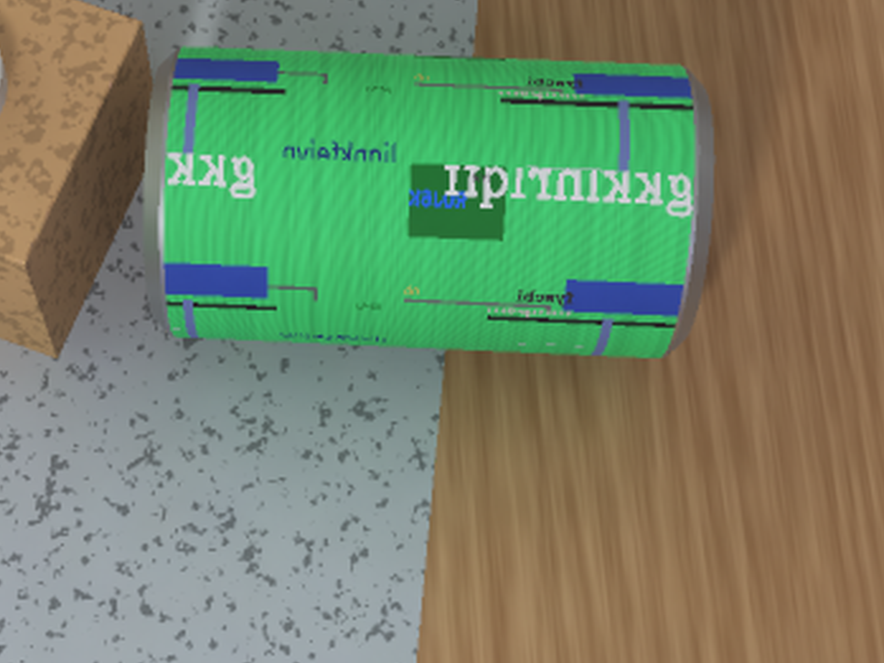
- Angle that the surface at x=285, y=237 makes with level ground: 43°
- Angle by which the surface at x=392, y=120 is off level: 3°
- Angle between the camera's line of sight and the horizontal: 65°
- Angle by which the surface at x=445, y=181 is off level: 20°
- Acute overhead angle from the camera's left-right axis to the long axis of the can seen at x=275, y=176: 2°
